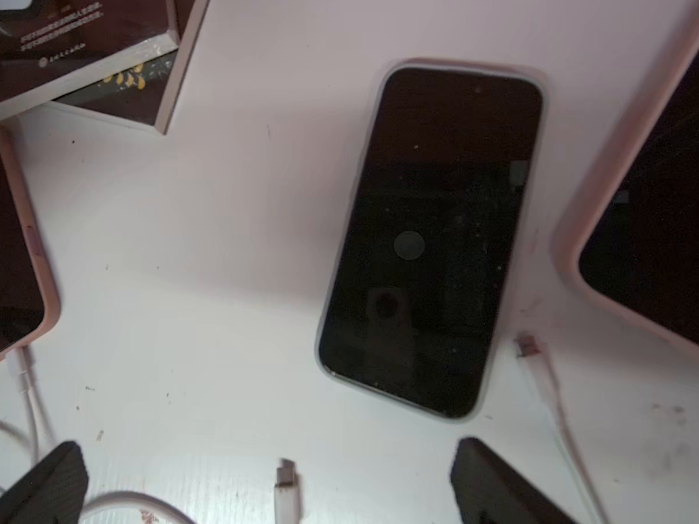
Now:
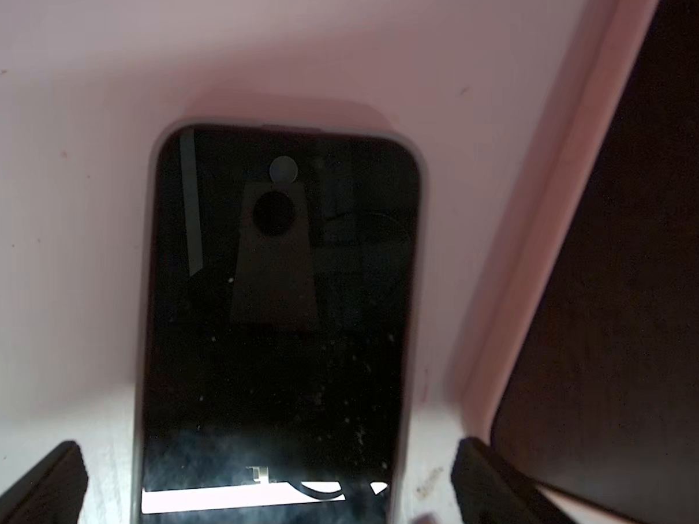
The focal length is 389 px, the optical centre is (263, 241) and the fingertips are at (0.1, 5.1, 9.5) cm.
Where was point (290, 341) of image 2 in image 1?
[447, 184]
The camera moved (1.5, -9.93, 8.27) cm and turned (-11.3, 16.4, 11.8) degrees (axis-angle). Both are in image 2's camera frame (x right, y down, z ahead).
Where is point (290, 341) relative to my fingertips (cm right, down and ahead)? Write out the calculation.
In image 1: (447, 184)
Lens distortion: small
Corrected for the turn = (447, 184) rotated by (11.3, -16.4, -11.8) degrees = (308, 86)
Shift in y = 86 - 341 = -255 px
Pixels from centre = 86 - 241 = -155 px
Depth = (focal length * move down - pixels from centre * move ahead) / shift = (389 * (-9.93) - (-155) * 8.27) / (-255) = (-3862.77 - (-1281.85)) / (-255) = -2580.92 / (-255) = 10.1 cm
Right of the camera: about 0.7 cm
Down from the camera: about 2.4 cm
From the fingertips = (right, down, depth) - fingertips = (0.7, 2.4, 10.1) - (0.1, 5.1, 9.5) = (0.6, -2.7, 0.6) cm
Would closing now pinch that exact spot? no
